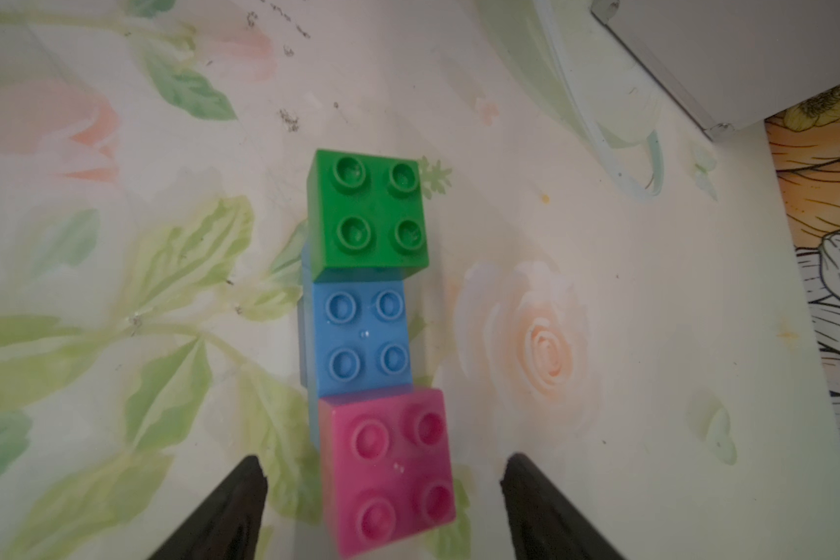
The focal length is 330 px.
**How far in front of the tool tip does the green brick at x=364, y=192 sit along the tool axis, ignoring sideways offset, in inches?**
1.5 in

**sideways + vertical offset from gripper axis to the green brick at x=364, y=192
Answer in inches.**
0.3 in to the left, 2.5 in up

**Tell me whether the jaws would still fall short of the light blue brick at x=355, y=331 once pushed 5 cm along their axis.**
no

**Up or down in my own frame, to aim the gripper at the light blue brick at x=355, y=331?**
up

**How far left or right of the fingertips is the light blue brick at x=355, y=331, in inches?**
0.4 in to the left

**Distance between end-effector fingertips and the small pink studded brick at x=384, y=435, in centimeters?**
1.4 cm

